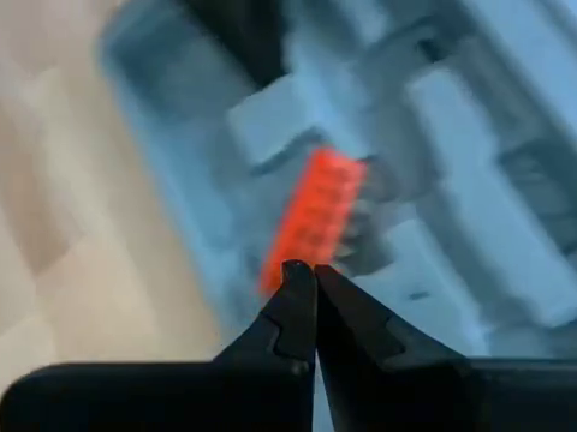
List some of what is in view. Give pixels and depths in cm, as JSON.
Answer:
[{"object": "red bit holder", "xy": [311, 222], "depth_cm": 13.3}]

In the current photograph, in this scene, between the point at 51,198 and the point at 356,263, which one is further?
the point at 51,198

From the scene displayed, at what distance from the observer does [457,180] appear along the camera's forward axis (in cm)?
13.1

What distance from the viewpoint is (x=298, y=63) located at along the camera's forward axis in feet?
0.494

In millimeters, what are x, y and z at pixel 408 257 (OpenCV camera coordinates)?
(40, 14, 131)

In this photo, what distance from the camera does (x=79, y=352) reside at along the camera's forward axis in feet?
0.574

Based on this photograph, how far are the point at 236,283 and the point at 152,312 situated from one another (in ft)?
0.139

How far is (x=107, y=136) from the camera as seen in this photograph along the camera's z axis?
0.180m

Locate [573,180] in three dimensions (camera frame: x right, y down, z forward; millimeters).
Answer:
(89, -11, 122)

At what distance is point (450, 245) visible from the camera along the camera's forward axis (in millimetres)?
130

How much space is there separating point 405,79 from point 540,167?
5.4cm

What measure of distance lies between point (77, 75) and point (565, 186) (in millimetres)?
211

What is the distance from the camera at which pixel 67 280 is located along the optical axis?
0.592 feet

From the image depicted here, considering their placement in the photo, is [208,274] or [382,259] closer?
[382,259]

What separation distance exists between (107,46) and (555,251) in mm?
200

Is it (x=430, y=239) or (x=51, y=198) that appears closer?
(x=430, y=239)

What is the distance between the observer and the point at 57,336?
180 millimetres

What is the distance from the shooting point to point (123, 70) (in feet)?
0.588
